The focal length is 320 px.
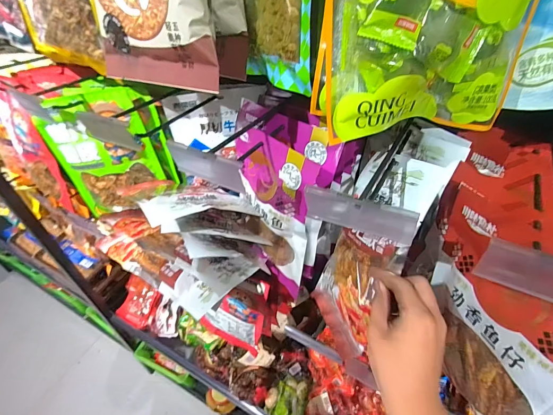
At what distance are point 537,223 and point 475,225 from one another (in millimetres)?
54

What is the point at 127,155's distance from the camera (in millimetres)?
597

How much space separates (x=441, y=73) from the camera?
0.863ft

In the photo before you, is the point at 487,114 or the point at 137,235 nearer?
the point at 487,114

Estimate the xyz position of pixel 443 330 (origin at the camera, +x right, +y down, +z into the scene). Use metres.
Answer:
(0.158, 0.117, 0.300)

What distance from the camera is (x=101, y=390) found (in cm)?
142.6

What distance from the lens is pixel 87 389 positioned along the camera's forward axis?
4.762ft

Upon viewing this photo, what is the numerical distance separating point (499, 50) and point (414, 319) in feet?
0.793

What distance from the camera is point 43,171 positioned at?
0.678 metres

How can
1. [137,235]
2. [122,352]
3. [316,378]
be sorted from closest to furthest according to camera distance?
[137,235] < [316,378] < [122,352]

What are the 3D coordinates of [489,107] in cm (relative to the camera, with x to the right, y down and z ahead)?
(19.2, -9.1, 28.7)

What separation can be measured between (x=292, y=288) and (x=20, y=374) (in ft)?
5.779

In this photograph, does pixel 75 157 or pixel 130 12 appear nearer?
pixel 130 12

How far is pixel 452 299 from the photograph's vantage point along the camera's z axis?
1.300 feet

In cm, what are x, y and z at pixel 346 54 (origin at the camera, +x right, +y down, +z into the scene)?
(5.8, -12.6, 26.2)

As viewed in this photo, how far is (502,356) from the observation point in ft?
1.093

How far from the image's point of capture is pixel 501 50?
0.850 feet

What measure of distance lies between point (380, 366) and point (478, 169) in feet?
0.960

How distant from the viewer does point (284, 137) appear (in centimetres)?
47.6

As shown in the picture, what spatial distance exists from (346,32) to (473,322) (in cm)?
34.3

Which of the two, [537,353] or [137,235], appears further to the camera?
[137,235]

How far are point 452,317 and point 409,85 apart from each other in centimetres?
30.5

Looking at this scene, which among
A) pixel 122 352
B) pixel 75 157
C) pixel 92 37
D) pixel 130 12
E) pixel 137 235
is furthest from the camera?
pixel 122 352
